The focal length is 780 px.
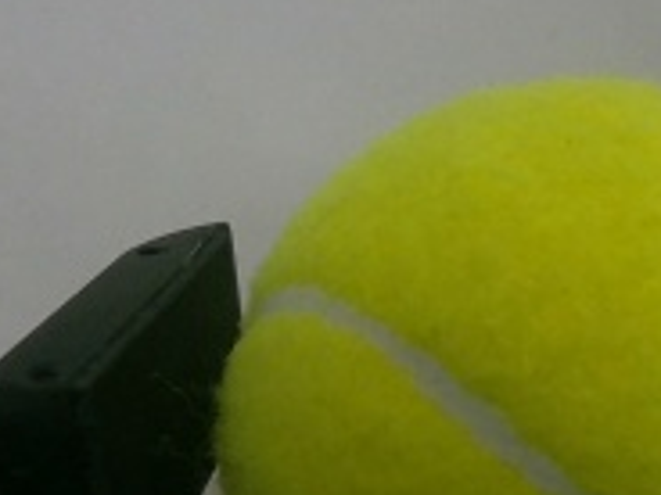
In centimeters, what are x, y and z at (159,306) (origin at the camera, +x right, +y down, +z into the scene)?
(-1.7, 0.6, 8.3)

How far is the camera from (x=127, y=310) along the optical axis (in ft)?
0.269

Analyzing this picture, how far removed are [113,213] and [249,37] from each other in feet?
0.119

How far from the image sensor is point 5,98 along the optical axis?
14.3cm

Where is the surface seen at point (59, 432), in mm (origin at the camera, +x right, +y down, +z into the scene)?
(-23, 16, 71)

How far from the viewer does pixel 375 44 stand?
0.131 metres

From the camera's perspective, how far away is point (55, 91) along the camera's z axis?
14.1 centimetres

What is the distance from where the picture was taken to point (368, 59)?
13.1 cm

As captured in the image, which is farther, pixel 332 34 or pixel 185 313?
pixel 332 34

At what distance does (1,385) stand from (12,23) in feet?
0.309

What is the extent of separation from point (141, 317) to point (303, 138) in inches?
2.17

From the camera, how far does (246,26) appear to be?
0.137 metres

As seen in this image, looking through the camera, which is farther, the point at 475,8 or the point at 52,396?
the point at 475,8

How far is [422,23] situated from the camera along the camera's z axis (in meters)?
0.130

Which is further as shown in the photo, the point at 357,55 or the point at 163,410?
the point at 357,55

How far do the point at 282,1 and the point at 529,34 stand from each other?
0.138 feet

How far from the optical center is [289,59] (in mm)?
134

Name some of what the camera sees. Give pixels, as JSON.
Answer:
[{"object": "ball", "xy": [580, 407]}]
